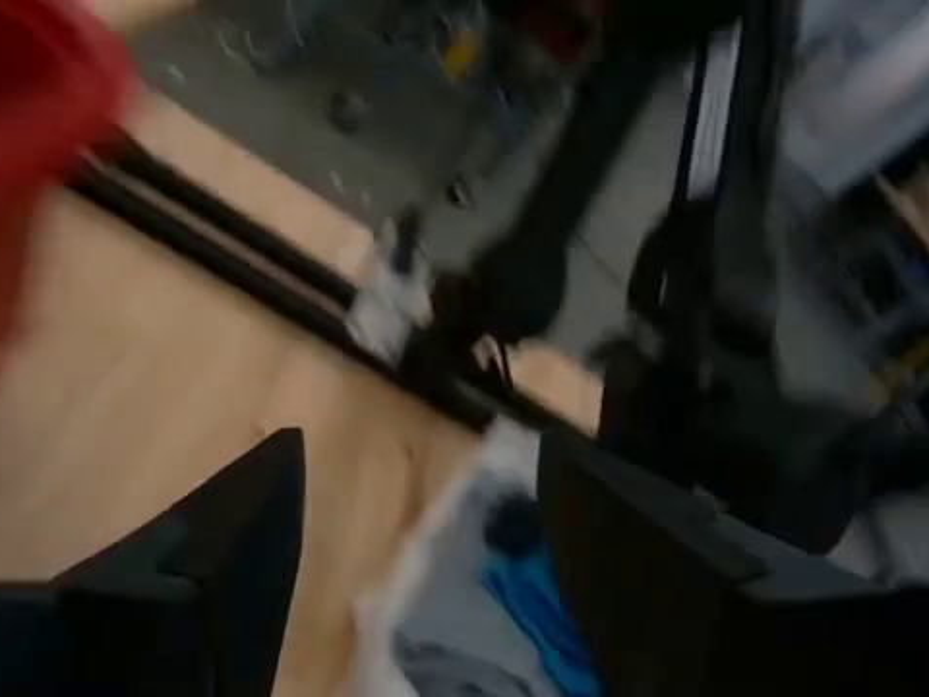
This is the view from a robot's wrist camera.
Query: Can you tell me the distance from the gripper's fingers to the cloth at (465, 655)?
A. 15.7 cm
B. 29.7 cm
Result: B
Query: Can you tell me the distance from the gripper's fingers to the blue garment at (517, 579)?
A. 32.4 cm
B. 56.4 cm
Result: A
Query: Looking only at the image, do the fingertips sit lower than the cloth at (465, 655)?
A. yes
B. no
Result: B
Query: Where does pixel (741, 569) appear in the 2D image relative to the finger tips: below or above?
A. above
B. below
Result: B
